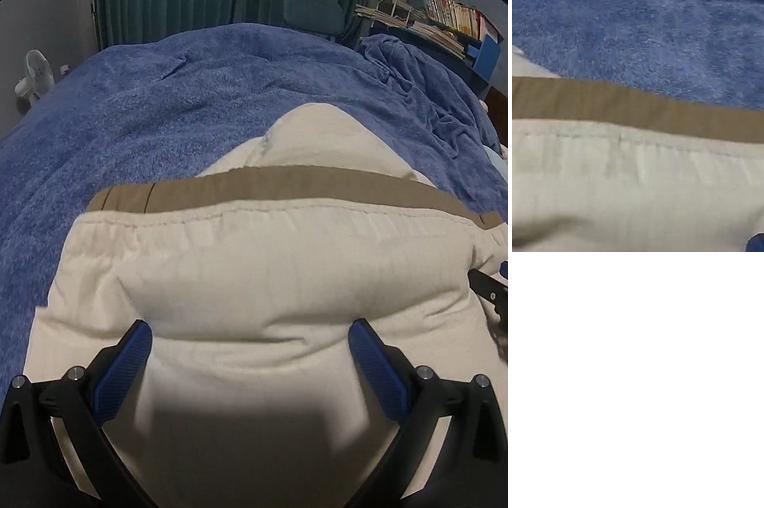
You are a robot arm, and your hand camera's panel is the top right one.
(1) Is point (x=760, y=1) farther from the camera than point (x=758, y=105), or is it the other way around?
Solution: Point (x=760, y=1).
(2) How far is it from point (x=760, y=1) over to point (x=758, y=105)?
Solution: 172 mm.
(3) Find the distance between point (x=551, y=24) and the camera.
Solution: 328 mm.
(4) How far into the scene is point (x=669, y=23), counting from the camera?
Solution: 322 mm.
